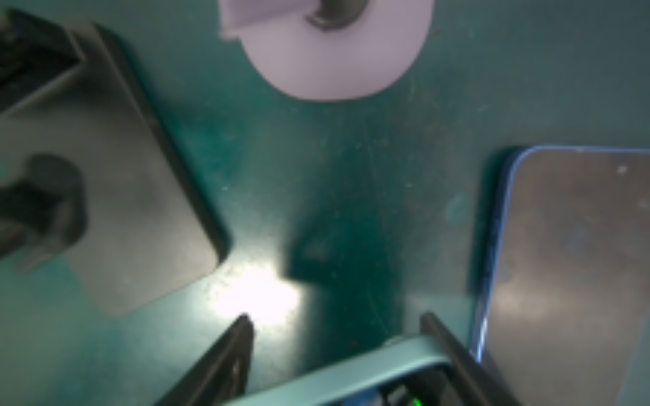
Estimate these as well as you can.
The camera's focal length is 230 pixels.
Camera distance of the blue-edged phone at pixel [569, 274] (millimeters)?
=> 102 millimetres.
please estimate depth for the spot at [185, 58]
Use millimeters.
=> 100 millimetres.
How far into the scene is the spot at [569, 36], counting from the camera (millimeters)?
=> 91 millimetres.
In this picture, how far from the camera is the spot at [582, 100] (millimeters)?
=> 95 millimetres.
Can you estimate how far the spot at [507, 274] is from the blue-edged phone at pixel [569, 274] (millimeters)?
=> 26 millimetres.
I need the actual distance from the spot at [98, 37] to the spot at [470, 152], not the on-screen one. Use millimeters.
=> 162 millimetres.
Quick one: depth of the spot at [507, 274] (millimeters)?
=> 104 millimetres.
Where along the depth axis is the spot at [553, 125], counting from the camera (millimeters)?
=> 97 millimetres.
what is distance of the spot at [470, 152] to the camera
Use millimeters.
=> 101 millimetres.
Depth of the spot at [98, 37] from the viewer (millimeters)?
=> 93 millimetres.
